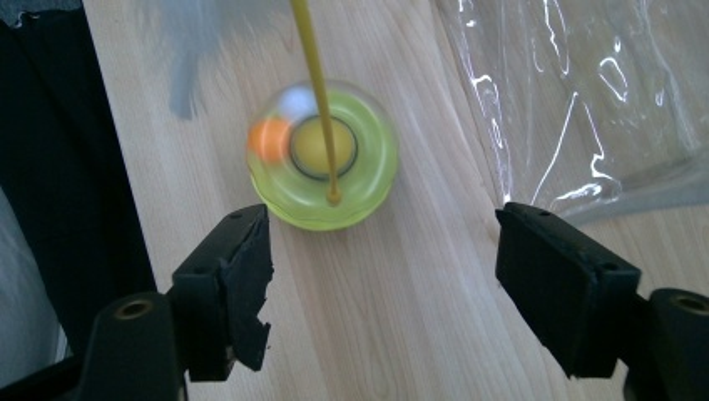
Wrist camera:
<question>Which one is more distant from the lens: the surface at (122, 77) or the surface at (609, 50)? Tell me briefly.</question>
<answer>The surface at (609, 50) is more distant.</answer>
<question>Compute the norm of the vector from the surface at (657, 34) to the surface at (122, 77). Tell me briefly.</question>
<answer>Around 43.4 centimeters.</answer>
<question>what is distance between the surface at (609, 50) and the surface at (706, 238)
Tell me briefly.</question>
<answer>Just about 17.5 centimeters.</answer>
<question>Find the real distance, not the image one, between the surface at (194, 97) and the surface at (208, 299). Tell me briefly.</question>
<answer>Best guess: 21.9 centimeters.</answer>
<question>From this vantage point, how far off is the surface at (706, 238)? Tell me briefly.</question>
<answer>It's roughly 29.8 centimeters from the lens.</answer>
<question>how far away is the surface at (194, 97) from the camera in this shot
Tell me briefly.</question>
<answer>About 24.8 centimeters.</answer>
<question>the surface at (657, 34) further than 60 centimeters from cam
Answer yes or no.</question>
<answer>No.</answer>
